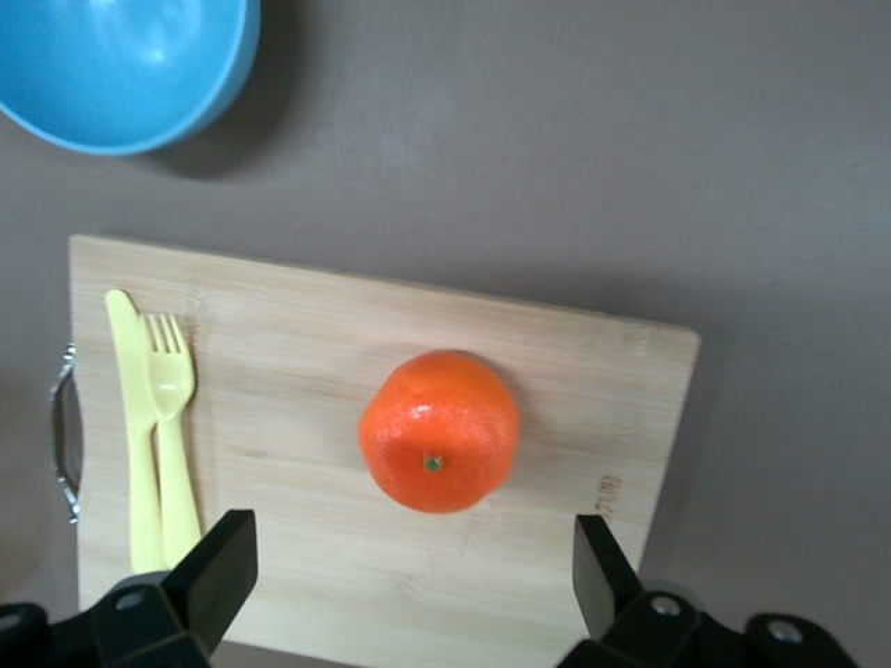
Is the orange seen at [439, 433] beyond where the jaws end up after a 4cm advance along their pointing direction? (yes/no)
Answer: yes
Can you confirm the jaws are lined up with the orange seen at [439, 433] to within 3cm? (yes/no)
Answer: yes
